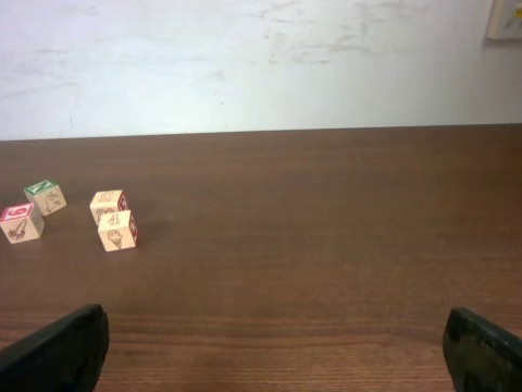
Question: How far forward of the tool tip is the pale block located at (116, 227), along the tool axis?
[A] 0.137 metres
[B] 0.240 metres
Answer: B

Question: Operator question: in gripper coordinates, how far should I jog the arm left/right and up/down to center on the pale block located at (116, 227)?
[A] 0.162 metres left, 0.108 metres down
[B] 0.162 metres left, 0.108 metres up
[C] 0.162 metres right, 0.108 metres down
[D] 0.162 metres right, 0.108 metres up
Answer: A

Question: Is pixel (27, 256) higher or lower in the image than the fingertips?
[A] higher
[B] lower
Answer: A

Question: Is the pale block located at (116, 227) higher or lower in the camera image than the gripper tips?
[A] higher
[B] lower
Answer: A

